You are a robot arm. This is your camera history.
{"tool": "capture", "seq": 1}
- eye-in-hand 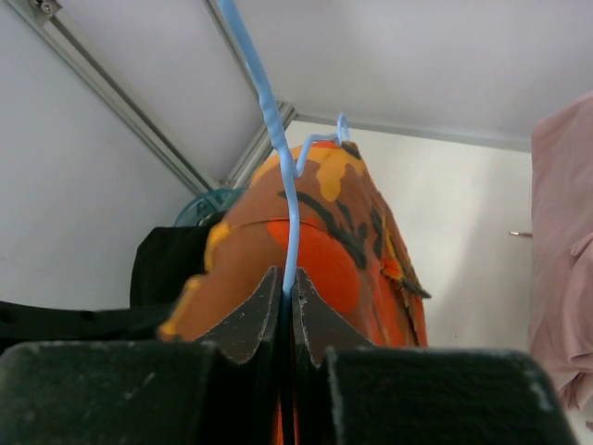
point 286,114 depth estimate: 33 in
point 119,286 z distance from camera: 25 in
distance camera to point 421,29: 21 in
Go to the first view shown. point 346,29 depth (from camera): 24 in
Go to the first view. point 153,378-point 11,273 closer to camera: point 153,378
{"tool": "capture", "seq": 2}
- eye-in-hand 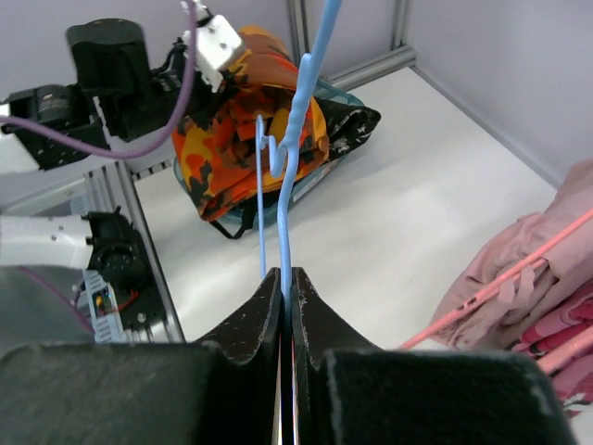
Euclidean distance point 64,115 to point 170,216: 14 in
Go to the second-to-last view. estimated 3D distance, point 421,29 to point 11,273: 27 in
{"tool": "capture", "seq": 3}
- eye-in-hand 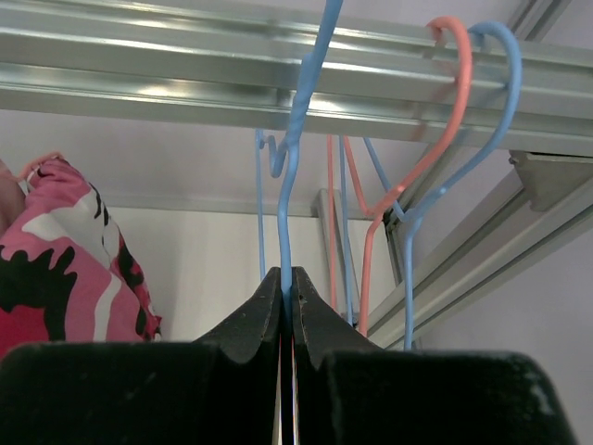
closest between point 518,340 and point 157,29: point 157,29
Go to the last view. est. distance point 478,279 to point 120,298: 14 in
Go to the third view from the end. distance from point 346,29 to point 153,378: 26 in
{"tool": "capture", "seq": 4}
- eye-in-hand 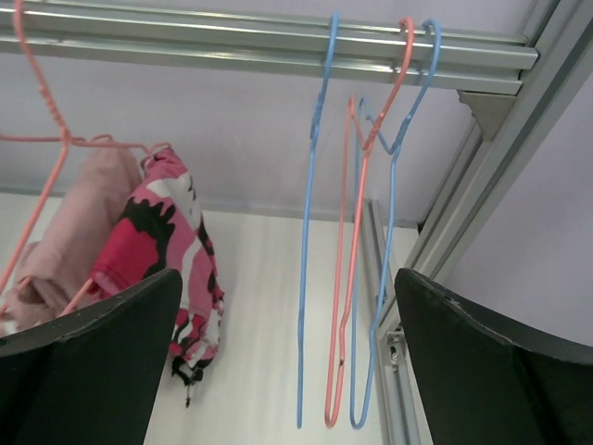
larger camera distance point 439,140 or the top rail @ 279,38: point 439,140
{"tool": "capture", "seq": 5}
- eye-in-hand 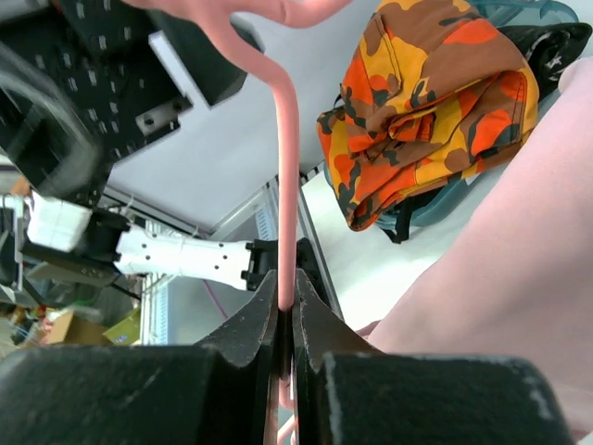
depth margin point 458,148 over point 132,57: 9 in
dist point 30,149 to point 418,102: 15 in
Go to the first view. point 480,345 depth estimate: 19 in
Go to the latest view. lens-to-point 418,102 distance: 16 in
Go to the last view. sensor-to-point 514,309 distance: 6 in
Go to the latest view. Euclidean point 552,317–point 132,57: 9 in
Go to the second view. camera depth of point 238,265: 25 in
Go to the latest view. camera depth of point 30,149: 7 in
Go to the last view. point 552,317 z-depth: 5 in
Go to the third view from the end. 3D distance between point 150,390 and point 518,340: 19 in
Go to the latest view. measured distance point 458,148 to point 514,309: 13 in
